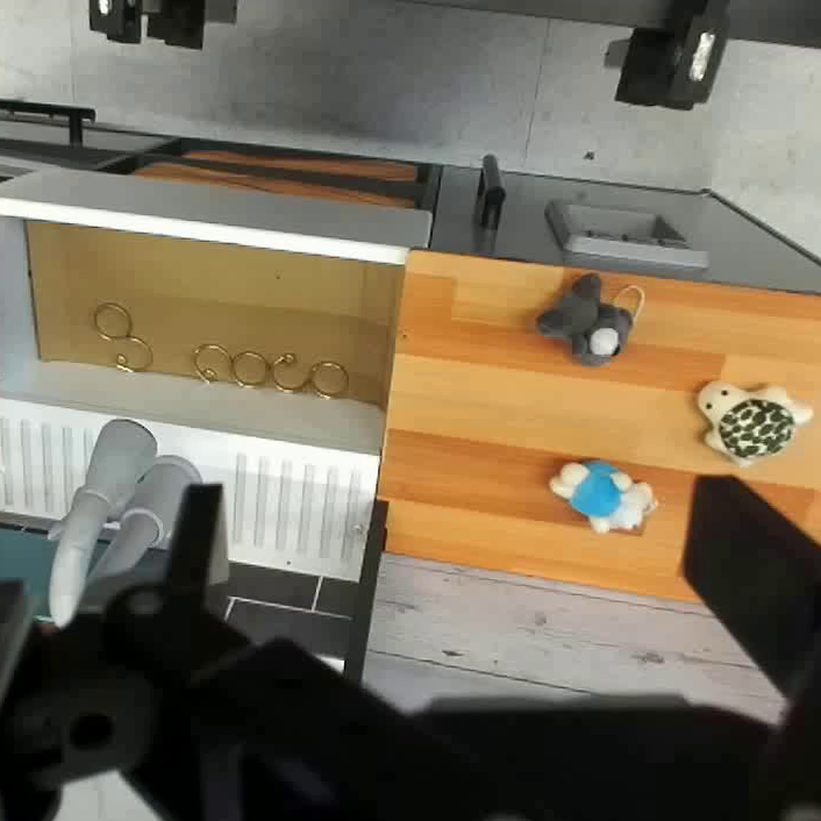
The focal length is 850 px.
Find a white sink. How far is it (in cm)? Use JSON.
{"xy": [205, 214], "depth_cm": 67.7}
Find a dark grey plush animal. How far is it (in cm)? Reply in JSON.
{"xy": [584, 322], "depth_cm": 56.1}
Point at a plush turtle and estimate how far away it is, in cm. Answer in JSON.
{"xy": [752, 422], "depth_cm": 58.4}
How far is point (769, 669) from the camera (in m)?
0.14
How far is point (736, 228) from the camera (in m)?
0.85
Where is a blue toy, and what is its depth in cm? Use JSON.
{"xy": [597, 491], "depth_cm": 62.2}
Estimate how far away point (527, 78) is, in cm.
110.5
